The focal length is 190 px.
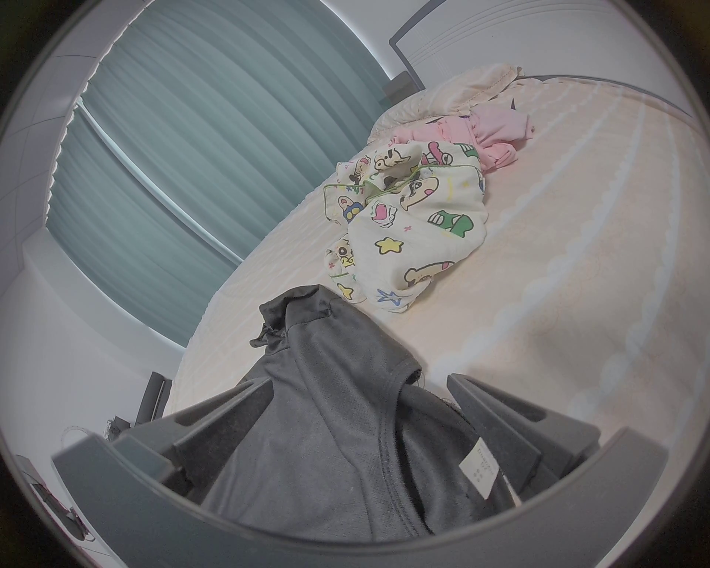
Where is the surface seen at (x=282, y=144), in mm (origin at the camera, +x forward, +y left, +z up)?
(1080, 490, 949)

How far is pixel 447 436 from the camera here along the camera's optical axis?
9.0 centimetres

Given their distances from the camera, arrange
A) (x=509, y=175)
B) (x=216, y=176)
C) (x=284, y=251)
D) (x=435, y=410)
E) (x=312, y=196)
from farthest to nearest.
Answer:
1. (x=216, y=176)
2. (x=312, y=196)
3. (x=284, y=251)
4. (x=509, y=175)
5. (x=435, y=410)

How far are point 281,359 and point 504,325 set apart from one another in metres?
0.250

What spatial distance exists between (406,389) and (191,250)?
6.173 feet

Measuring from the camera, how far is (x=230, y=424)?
5.5cm

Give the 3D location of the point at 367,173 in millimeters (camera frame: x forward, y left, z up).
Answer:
(241, -18, 151)

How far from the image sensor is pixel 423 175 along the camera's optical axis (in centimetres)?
20.0

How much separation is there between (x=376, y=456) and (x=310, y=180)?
1.494m

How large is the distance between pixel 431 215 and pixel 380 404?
18.4 cm

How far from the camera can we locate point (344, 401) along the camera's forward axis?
13.4cm

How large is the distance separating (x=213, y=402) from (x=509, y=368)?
0.519ft

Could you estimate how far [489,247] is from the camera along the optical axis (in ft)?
0.502

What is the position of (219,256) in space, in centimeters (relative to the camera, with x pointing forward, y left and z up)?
(139.6, 113.0, 23.4)

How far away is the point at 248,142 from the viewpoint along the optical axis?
3.317 ft

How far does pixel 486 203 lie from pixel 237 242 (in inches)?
65.10

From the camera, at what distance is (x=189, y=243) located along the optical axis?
4.162ft

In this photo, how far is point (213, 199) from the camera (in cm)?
115.2

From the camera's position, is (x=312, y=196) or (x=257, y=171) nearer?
(x=312, y=196)

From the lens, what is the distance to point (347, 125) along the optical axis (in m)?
1.110

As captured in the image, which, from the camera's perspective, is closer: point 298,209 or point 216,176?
point 298,209

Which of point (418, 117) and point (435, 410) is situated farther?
point (418, 117)

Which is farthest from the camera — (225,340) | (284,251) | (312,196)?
(312,196)
